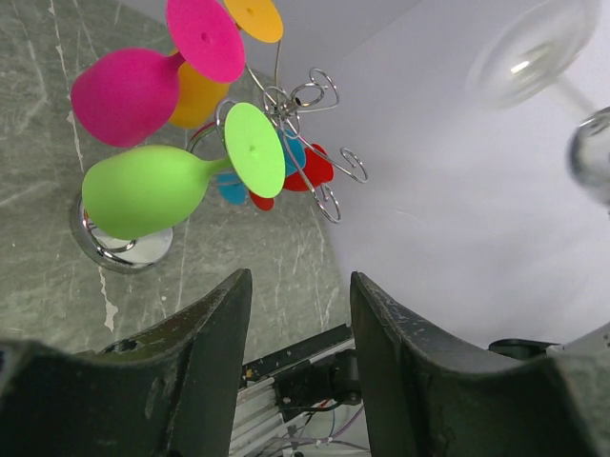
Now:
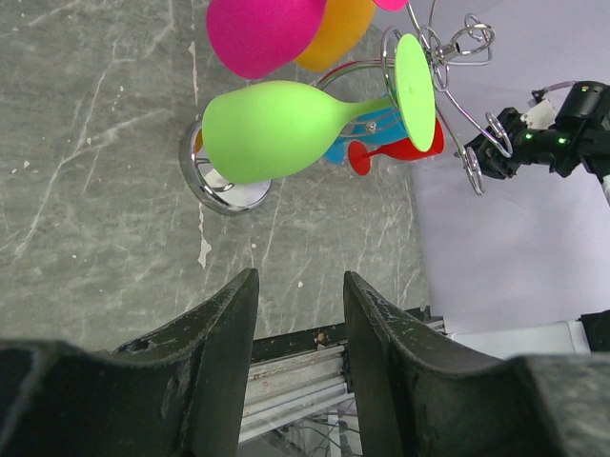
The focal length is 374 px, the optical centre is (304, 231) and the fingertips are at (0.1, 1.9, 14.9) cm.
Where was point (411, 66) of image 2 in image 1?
[249, 127]
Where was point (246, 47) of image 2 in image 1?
[111, 120]
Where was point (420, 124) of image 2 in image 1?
[266, 174]
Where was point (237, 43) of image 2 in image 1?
[103, 117]
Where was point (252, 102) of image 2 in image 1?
[122, 168]
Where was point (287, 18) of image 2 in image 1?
[144, 94]
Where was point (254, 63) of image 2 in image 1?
[124, 133]
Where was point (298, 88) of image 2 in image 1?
[163, 151]
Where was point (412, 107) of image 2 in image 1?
[253, 162]
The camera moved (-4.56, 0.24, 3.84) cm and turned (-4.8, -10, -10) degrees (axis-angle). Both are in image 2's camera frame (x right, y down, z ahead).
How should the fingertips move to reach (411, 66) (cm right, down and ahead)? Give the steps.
Same point in image 1: (249, 127)
Lens distortion: small
Corrected for the turn = (249, 127) rotated by (4.8, 10, 10) degrees = (336, 91)
Disparity in x = 336 - 411 = -75 px
Pixels from centre = 336 - 304 = 32 px
Depth = (focal length × move right - pixels from centre × move ahead) / disparity = (374 × (-4.56) - 32 × 3.84) / (-75) = (-1705.44 - 122.88) / (-75) = -1828.32 / (-75) = 24.4 cm
Right of the camera ≈ 7.1 cm
Down from the camera ≈ -10.9 cm
From the fingertips = (right, down, depth) - fingertips = (7.1, -10.9, 24.4) - (0.1, 1.9, 14.9) = (7.0, -12.8, 9.5) cm
Between the fingers? no
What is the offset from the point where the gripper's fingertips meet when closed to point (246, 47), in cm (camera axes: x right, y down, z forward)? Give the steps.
Same point in image 1: (111, 120)
Lens distortion: small
Corrected for the turn = (111, 120) rotated by (4.8, 10, 10) degrees = (206, 68)
Disparity in x = 206 - 246 = -40 px
Pixels from centre = 206 - 304 = -98 px
Depth = (focal length × move right - pixels from centre × move ahead) / disparity = (374 × (-4.56) - (-98) × 3.84) / (-40) = (-1705.44 - (-376.32)) / (-40) = -1329.12 / (-40) = 33.2 cm
Right of the camera ≈ -5.2 cm
Down from the camera ≈ -16.5 cm
From the fingertips = (right, down, depth) - fingertips = (-5.2, -16.5, 33.2) - (0.1, 1.9, 14.9) = (-5.3, -18.4, 18.3) cm
Between the fingers? no
